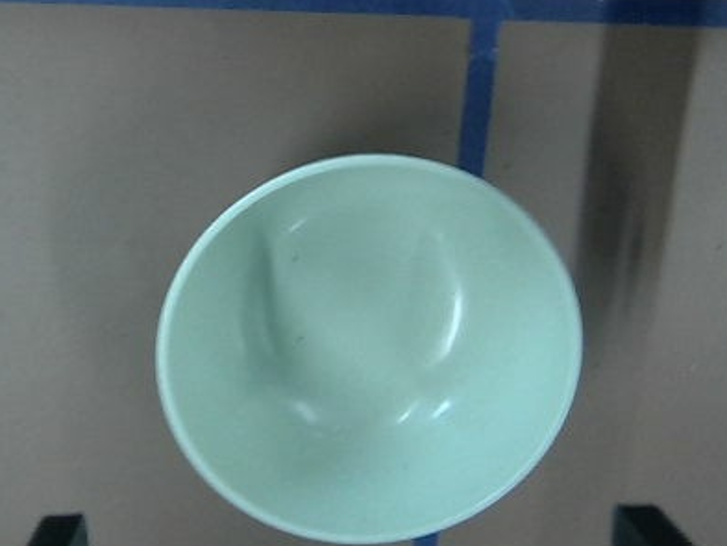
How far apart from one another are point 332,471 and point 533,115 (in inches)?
5.66

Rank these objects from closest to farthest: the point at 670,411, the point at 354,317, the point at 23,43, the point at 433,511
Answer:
the point at 23,43
the point at 433,511
the point at 354,317
the point at 670,411

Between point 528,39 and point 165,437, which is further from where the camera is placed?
point 165,437

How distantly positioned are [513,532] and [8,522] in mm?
207

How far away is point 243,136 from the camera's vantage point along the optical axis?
0.298m

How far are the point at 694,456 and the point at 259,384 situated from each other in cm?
17.4

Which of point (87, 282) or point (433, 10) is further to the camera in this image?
point (87, 282)

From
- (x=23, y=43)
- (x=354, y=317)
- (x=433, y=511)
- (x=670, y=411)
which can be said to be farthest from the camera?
(x=670, y=411)

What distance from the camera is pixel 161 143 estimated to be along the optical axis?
297mm

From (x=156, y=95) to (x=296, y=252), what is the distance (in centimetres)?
7.5

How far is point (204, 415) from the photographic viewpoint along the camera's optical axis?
0.943 feet

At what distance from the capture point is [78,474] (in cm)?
34.3

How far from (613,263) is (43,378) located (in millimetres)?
219

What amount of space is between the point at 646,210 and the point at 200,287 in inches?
6.34

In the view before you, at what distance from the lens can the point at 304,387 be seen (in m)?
0.325

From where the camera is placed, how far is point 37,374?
32.6 cm

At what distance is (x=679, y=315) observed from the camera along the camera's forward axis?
33.3 cm

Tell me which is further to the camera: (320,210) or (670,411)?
(670,411)

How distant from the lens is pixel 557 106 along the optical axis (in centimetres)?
30.2

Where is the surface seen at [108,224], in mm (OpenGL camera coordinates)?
(-93, 17, -306)

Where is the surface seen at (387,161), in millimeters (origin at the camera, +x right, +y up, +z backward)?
(7, 32, -251)

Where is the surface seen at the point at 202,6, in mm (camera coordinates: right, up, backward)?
(-54, 90, -281)

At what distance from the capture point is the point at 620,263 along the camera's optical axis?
324 mm
